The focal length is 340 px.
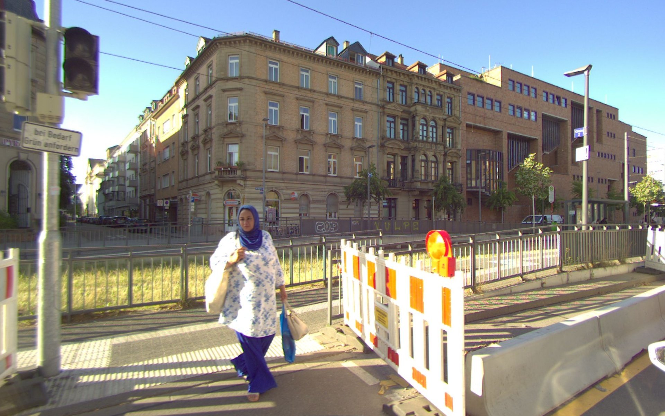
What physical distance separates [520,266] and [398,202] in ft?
95.7

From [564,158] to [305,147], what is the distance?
1800 inches

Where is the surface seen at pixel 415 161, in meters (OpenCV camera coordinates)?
(8.51, -5.06, 36.33)

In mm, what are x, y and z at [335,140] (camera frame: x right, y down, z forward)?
(45, -6360, 32351)

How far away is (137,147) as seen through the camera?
2167 inches

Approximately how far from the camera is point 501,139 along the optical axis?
151 feet

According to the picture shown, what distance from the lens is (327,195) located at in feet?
107

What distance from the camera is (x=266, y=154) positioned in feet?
96.2

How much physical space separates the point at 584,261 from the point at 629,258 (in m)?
2.44

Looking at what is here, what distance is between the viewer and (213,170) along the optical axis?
29238 mm

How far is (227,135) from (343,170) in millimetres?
11011

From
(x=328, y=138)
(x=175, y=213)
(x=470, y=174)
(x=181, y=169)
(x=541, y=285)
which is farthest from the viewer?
(x=470, y=174)

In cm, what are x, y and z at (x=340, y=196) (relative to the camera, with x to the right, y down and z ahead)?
(49, -130, 3283)

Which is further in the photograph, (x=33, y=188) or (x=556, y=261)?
(x=33, y=188)

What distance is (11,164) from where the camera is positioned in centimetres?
2263

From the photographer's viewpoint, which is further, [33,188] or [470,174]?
[470,174]

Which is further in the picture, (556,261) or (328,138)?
(328,138)

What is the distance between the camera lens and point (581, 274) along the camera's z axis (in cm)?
758

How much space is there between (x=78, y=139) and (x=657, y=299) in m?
7.22

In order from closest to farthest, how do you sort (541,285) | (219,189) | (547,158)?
(541,285) < (219,189) < (547,158)

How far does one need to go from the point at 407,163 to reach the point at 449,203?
28.0 ft

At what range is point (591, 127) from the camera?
193 feet

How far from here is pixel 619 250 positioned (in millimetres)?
8797
